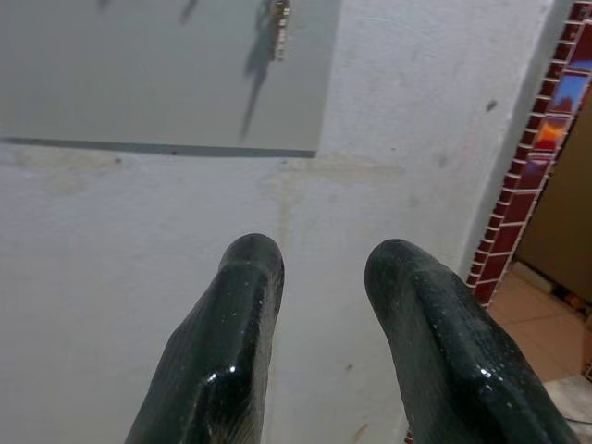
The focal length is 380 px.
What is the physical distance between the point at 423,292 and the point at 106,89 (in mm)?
349

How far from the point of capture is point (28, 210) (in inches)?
14.23

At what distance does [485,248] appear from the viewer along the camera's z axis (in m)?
0.549

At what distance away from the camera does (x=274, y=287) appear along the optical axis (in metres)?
0.085

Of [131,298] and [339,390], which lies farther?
[339,390]

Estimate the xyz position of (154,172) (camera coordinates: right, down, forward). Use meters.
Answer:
(-0.146, -0.047, 0.380)

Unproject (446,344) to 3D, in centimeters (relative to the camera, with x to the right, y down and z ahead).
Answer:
(2.4, 2.1, 6.2)

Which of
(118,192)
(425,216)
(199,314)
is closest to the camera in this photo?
(199,314)

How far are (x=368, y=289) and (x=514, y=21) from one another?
1.530ft

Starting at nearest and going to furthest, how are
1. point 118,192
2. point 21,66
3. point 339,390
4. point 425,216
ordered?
point 21,66
point 118,192
point 425,216
point 339,390

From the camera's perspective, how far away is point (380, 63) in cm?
40.0

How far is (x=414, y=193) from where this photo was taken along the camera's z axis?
0.496m

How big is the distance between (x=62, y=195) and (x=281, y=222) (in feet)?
0.750

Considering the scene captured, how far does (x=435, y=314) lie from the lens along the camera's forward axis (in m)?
0.067

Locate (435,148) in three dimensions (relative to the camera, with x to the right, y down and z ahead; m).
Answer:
(0.170, -0.089, 0.473)

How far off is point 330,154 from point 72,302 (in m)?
0.337

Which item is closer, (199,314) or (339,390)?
(199,314)

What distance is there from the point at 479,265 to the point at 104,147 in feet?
1.694

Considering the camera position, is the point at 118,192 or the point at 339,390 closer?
the point at 118,192

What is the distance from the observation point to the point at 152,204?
0.396 metres

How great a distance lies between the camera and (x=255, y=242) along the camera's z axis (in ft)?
0.313

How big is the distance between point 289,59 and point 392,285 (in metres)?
0.325

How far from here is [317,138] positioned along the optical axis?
0.414 metres
